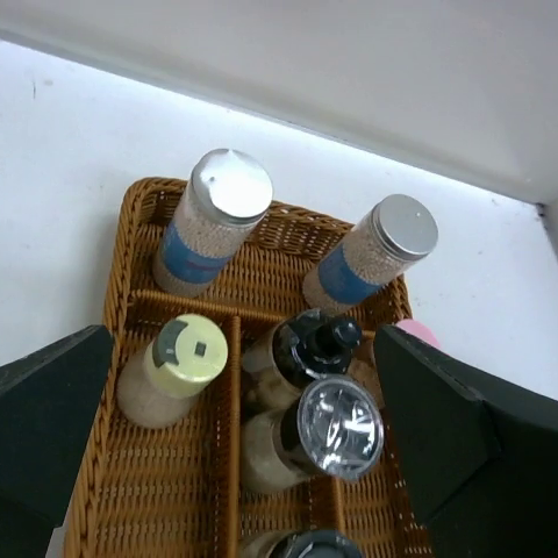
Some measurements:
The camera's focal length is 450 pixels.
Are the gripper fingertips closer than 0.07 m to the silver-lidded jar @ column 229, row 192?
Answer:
No
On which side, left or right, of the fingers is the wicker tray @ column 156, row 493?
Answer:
Left
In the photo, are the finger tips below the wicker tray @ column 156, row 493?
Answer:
No
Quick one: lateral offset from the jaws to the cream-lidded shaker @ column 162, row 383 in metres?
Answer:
Left: 0.055 m
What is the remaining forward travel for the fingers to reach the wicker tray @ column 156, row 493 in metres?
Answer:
Roughly 0.014 m
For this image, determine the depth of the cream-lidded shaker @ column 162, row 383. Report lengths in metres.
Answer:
Roughly 0.291 m
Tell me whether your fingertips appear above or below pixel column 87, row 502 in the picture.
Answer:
Above
